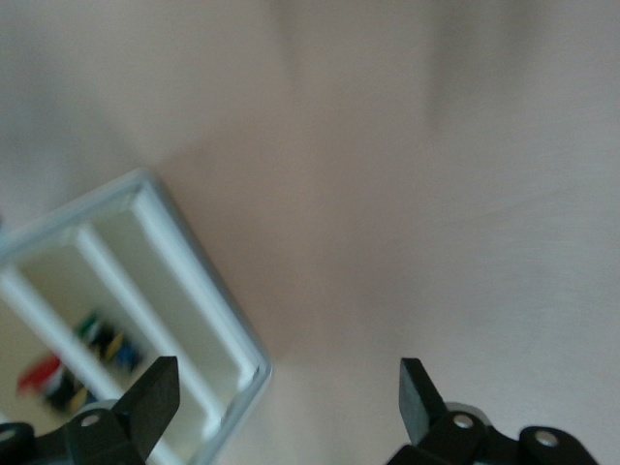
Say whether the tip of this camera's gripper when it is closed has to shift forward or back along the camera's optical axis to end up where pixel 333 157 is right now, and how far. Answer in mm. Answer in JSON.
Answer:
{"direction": "forward", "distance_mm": 117}

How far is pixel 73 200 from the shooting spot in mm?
491

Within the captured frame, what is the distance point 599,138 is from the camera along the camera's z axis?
201mm

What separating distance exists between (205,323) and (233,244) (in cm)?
12.2

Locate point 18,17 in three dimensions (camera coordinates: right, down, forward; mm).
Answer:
(-283, -210, 360)

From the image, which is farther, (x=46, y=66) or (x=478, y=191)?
(x=46, y=66)

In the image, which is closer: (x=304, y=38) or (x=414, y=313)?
(x=304, y=38)

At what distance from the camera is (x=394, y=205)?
0.279 m

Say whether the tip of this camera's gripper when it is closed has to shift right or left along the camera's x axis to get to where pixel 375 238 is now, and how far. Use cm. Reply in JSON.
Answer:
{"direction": "right", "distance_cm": 6.0}

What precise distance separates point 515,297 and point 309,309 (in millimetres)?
192

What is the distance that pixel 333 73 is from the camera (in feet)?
0.817

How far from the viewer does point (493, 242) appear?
0.848 ft

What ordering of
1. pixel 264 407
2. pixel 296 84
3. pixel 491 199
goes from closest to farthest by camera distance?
pixel 491 199, pixel 296 84, pixel 264 407

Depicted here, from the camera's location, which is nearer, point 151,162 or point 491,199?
point 491,199

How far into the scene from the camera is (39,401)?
329 millimetres

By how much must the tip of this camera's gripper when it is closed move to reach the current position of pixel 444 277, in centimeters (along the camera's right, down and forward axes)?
(11.2, -3.0, 12.7)

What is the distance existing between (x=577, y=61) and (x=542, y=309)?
164 millimetres

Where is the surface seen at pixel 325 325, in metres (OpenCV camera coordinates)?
(0.012, 0.091, 0.387)

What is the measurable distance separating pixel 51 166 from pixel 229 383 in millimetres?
354

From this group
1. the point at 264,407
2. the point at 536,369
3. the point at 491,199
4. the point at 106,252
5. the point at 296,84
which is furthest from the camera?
the point at 264,407

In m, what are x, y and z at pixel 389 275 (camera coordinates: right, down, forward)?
(0.064, 0.033, 0.315)

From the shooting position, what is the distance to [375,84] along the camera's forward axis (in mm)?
241

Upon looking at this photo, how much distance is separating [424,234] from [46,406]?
14.31 inches

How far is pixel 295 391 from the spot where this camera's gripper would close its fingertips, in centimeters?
34.8

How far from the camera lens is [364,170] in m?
0.275

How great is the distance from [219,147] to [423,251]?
0.194m

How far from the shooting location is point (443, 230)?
27.1 cm
